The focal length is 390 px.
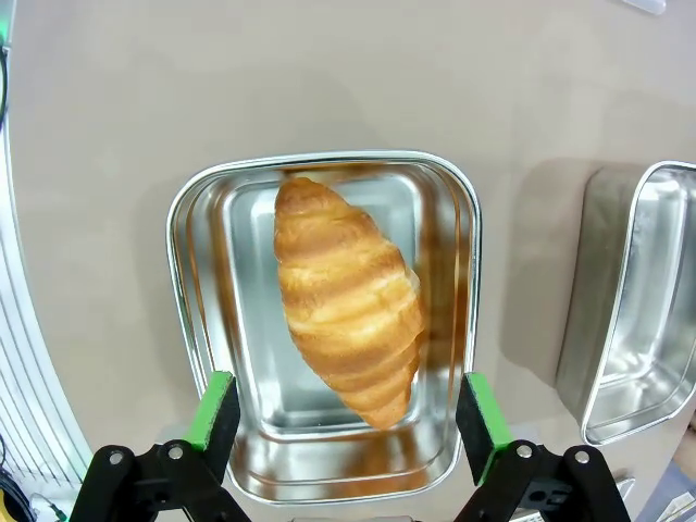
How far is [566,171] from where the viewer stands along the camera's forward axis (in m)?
0.207

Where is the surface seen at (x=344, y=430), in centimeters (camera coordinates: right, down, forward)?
(-0.3, 10.3, 23.7)

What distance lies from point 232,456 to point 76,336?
133 millimetres

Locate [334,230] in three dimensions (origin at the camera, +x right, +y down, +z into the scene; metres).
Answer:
(-0.006, -0.016, 0.165)

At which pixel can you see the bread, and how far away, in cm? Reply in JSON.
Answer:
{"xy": [348, 299], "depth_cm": 16.7}

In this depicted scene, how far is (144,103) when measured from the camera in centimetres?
17.9

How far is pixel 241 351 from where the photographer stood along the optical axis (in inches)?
8.58

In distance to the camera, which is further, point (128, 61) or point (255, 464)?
point (255, 464)

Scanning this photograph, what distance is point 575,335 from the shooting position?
0.221 metres

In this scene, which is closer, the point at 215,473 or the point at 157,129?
the point at 215,473

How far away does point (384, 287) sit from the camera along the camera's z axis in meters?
0.170

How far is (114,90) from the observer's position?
17.5 centimetres

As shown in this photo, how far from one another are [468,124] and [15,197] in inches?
11.04

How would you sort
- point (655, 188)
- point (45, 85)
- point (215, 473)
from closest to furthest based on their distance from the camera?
point (215, 473)
point (45, 85)
point (655, 188)

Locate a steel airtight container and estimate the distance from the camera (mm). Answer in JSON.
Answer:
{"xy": [179, 233], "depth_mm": 151}

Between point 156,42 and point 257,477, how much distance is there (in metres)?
0.248

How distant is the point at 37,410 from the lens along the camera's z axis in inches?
15.49

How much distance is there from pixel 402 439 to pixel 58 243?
24.8cm

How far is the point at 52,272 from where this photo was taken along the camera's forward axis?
202 mm
